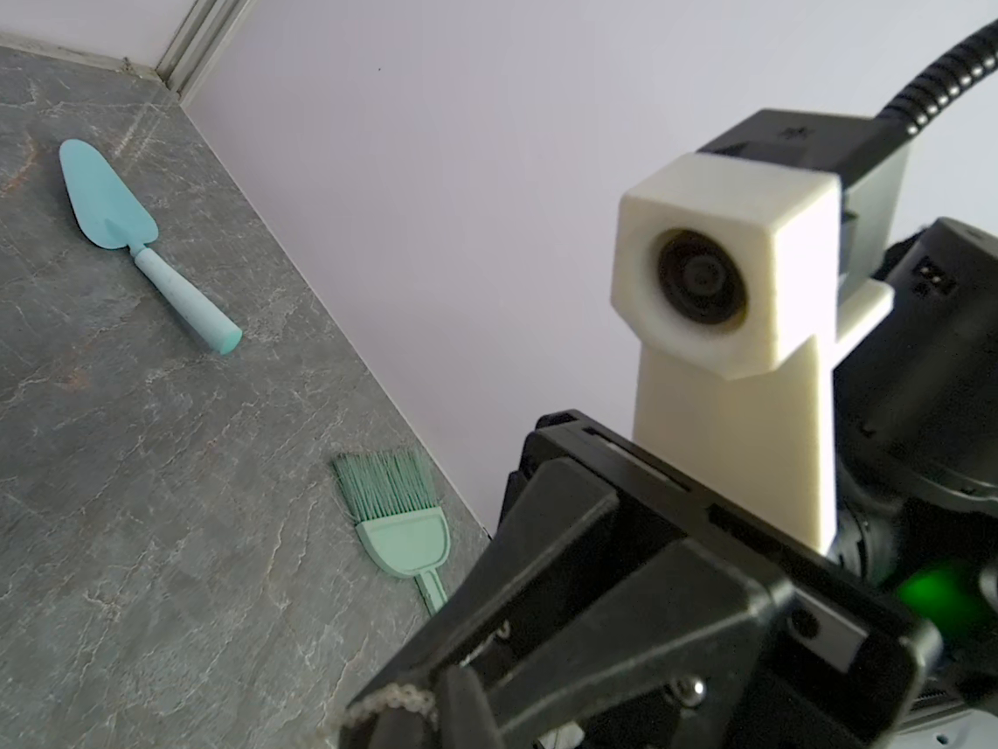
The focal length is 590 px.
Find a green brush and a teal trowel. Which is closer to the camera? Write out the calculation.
Green brush: pixel (388, 491), depth ≈ 55.3 cm
Teal trowel: pixel (114, 218), depth ≈ 48.1 cm
Comparison: 48.1 < 55.3
Closer to the camera: teal trowel
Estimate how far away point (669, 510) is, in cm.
12.2
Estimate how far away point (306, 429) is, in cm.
53.0
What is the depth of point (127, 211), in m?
0.494
